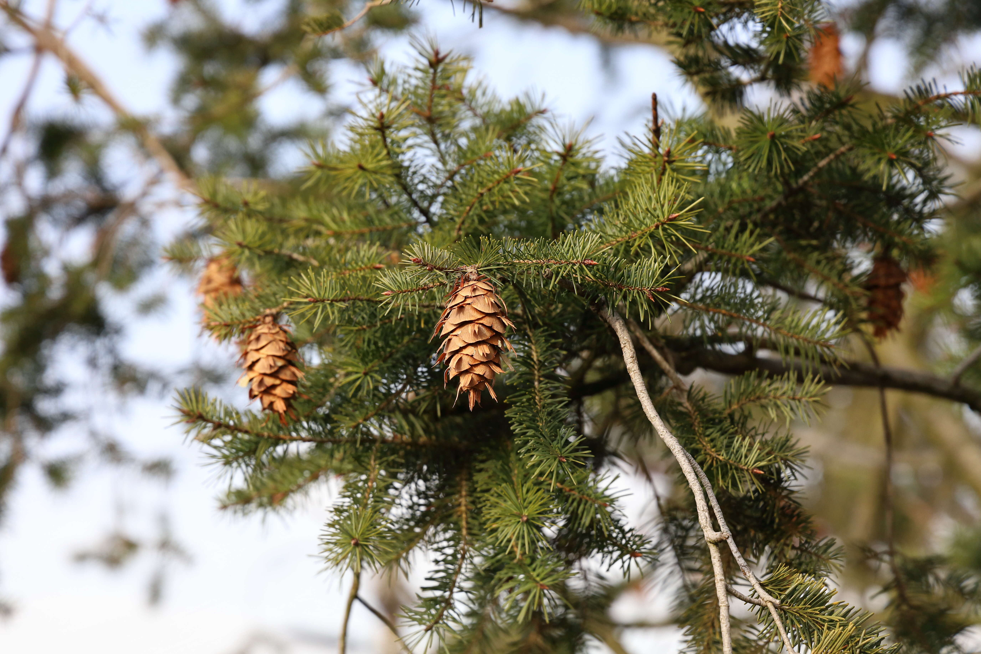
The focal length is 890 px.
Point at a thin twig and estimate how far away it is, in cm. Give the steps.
Position in the image: (802, 182)
Edges: (753, 222), (851, 143)
Apparent span = sqrt((851 - 753)^2 + (222 - 143)^2) = 126 px
Physical span: about 8.2 cm
Distance = focal length * physical span / apparent span = 890 * 8.2 / 126 = 57.9 cm
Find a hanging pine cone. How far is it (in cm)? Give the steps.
Position in the image: (473, 335)
Edges: (472, 410), (474, 270)
Apparent span = sqrt((474 - 472)^2 + (410 - 270)^2) = 140 px
Physical span: about 7.1 cm
Distance = focal length * physical span / apparent span = 890 * 7.1 / 140 = 45.1 cm
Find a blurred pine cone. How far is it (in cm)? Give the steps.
Position in the image: (885, 295)
Edges: (881, 337), (887, 255)
Apparent span = sqrt((887 - 881)^2 + (337 - 255)^2) = 82 px
Physical span: about 5.9 cm
Distance = focal length * physical span / apparent span = 890 * 5.9 / 82 = 64.0 cm
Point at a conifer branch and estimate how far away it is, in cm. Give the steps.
Position in the image: (460, 551)
Edges: (431, 630), (468, 471)
Apparent span = sqrt((468 - 431)^2 + (630 - 471)^2) = 163 px
Physical span: about 9.6 cm
Distance = focal length * physical span / apparent span = 890 * 9.6 / 163 = 52.4 cm
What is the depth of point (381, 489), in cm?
53.7
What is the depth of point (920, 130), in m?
0.549
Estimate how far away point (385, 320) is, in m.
0.524
